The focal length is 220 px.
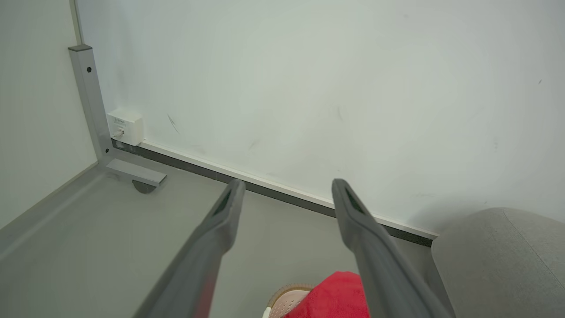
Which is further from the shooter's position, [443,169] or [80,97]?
[443,169]

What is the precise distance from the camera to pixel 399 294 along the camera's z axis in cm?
5.6

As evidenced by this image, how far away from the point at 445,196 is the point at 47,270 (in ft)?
3.531

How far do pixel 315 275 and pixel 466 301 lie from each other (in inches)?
14.27

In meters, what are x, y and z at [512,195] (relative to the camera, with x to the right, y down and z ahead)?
(0.715, 0.086, 0.638)

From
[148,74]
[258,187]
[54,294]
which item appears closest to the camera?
[54,294]

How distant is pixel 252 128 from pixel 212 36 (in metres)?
0.254

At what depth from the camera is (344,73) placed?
52.7 cm

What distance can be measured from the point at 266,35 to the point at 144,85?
0.395 m

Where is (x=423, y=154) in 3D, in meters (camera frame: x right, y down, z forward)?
(0.402, -0.040, 0.612)

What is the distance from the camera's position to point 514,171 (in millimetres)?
594

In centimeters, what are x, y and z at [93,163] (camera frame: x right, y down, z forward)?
(-52.9, -1.3, 58.6)

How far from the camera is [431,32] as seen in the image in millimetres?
453

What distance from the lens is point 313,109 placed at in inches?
23.29

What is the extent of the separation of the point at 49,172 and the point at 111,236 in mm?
203

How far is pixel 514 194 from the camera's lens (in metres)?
0.634

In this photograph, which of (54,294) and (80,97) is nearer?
(54,294)

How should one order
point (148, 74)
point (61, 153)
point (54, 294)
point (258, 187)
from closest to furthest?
point (54, 294), point (61, 153), point (148, 74), point (258, 187)

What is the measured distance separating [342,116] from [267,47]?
0.261 metres

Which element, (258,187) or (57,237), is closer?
(57,237)

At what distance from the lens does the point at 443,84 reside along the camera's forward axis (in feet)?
1.657

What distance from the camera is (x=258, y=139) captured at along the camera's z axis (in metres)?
0.670

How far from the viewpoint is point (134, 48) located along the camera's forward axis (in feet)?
1.870
